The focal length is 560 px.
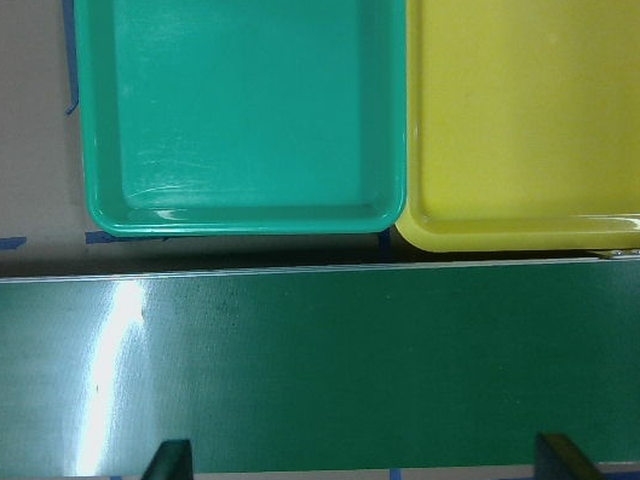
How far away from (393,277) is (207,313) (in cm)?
13.7

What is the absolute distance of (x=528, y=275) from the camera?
1.315ft

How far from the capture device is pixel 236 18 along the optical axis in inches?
17.78

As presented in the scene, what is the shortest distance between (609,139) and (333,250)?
0.241m

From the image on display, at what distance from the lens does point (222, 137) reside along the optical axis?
460 millimetres

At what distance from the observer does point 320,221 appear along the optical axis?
17.27 inches

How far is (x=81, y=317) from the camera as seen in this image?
1.337 ft

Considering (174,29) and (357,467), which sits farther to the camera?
(174,29)

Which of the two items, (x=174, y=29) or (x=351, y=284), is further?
(x=174, y=29)

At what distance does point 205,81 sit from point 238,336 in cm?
20.7

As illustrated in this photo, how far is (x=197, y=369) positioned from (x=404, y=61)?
27.8 centimetres

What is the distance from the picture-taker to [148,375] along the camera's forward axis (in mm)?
411

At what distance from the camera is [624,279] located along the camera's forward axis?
1.314 ft

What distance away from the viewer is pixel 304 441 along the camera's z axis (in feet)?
1.354

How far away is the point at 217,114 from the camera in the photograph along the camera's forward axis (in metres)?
0.459

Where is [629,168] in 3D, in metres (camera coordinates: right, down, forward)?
(0.252, -0.058, 0.459)

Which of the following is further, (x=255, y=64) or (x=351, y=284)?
(x=255, y=64)

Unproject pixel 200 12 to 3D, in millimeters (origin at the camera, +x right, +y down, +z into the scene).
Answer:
(-96, -182, 452)

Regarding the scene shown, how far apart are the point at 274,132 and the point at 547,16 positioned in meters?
0.236

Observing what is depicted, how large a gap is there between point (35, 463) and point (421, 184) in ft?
1.205

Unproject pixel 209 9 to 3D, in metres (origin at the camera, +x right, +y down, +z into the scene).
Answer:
(-0.088, -0.185, 0.451)
